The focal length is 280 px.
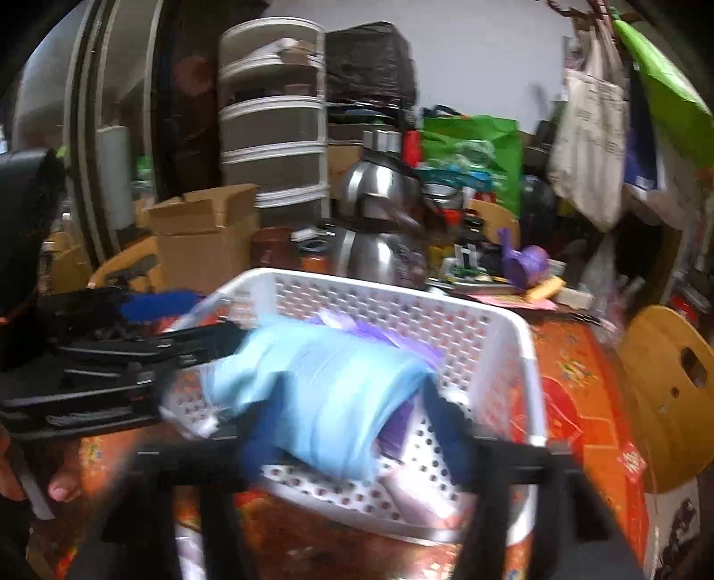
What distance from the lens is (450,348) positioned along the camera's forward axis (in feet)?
0.884

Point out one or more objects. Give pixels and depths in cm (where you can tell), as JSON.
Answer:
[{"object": "folded light blue cloth", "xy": [330, 400], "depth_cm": 14.2}, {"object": "purple cloth", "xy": [338, 322]}, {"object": "white perforated basket", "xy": [402, 293], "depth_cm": 26.4}, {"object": "steel kettle", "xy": [379, 222], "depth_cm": 34.9}, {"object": "cardboard box", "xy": [205, 241], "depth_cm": 41.6}]

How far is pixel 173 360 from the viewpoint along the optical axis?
0.105 m

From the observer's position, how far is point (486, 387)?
0.248m

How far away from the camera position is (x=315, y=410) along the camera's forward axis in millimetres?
143

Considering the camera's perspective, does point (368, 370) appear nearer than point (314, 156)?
Yes

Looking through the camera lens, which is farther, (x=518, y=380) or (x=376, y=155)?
(x=376, y=155)

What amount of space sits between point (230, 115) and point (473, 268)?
1.873ft

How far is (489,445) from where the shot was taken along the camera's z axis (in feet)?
0.216

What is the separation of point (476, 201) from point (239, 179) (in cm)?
73.1

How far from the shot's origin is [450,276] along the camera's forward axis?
0.468 m

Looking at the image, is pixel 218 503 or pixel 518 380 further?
pixel 518 380

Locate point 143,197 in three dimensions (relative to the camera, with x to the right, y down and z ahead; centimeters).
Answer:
(-149.0, -77.2, 140.2)

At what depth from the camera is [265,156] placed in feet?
1.475

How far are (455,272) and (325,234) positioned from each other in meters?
0.261

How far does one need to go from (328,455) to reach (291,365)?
0.062 metres

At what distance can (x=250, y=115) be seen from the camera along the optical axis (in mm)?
405

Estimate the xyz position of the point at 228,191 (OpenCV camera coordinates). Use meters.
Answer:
(-0.253, -0.234, 0.478)
